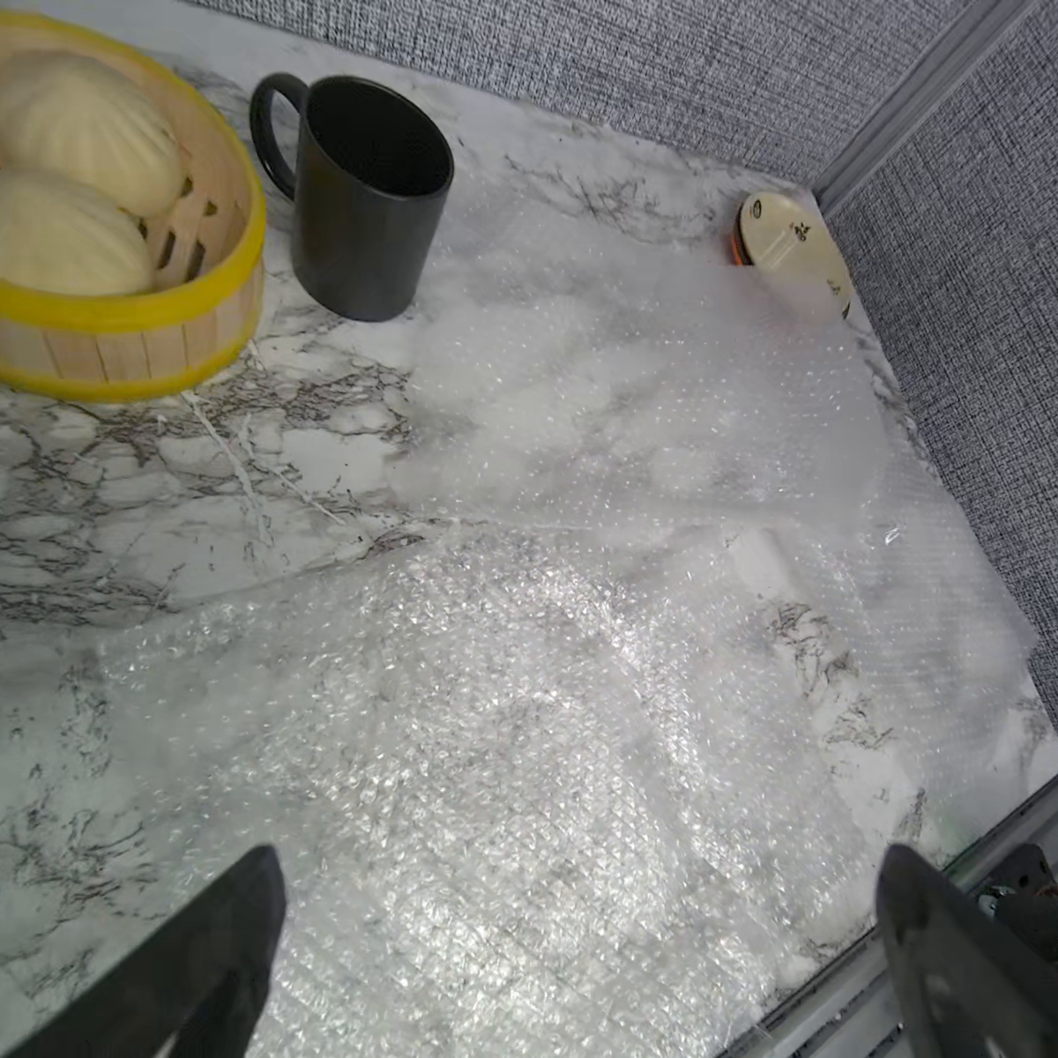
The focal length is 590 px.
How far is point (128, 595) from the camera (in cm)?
27.8
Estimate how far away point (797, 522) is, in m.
0.523
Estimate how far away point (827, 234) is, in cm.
73.1
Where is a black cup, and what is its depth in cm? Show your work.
Position in the image: (356, 126)
Endpoints: (294, 208), (452, 157)
Apparent span = √((452 - 294)² + (208 - 157)²) = 166 px
Actual span ≈ 9.5 cm
Distance from the camera = focal length · actual span / apparent span = 590 · 9.5 / 166 = 33.8 cm
